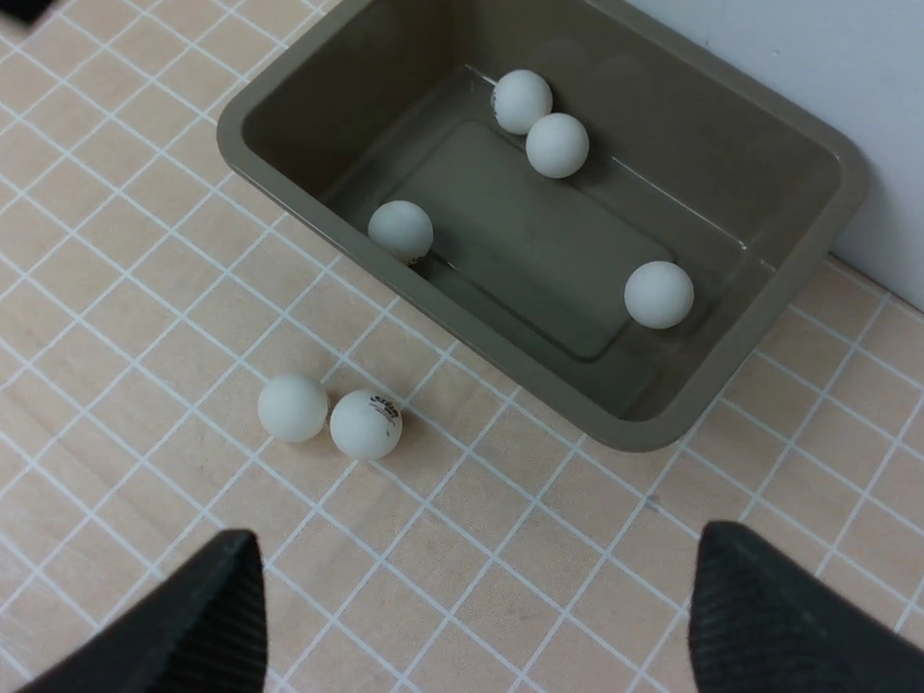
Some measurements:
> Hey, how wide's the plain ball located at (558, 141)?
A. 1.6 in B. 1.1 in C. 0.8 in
A. 1.6 in
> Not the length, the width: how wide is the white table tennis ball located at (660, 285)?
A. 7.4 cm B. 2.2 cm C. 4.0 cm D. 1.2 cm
C. 4.0 cm
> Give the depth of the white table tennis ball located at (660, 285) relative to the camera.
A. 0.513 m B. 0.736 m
A. 0.513 m
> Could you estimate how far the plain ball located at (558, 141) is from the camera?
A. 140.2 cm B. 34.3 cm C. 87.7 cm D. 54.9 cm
D. 54.9 cm
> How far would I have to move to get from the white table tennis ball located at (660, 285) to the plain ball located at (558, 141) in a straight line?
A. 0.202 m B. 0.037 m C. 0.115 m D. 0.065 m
C. 0.115 m
